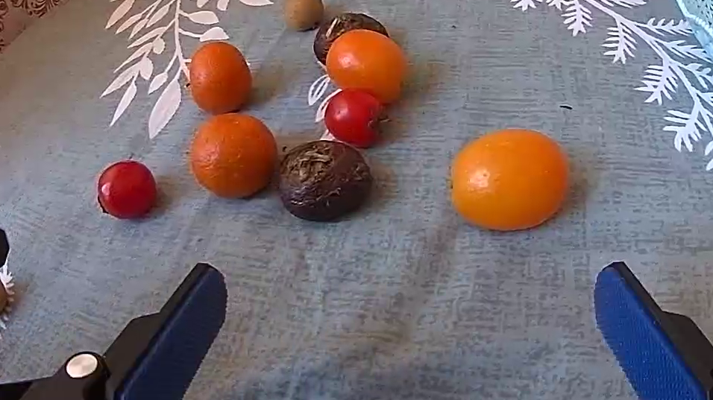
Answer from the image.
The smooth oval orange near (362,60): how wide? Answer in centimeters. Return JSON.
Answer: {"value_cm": 3.9}
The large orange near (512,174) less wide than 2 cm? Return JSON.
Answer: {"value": false}
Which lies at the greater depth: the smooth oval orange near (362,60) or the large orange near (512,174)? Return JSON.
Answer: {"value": "smooth oval orange"}
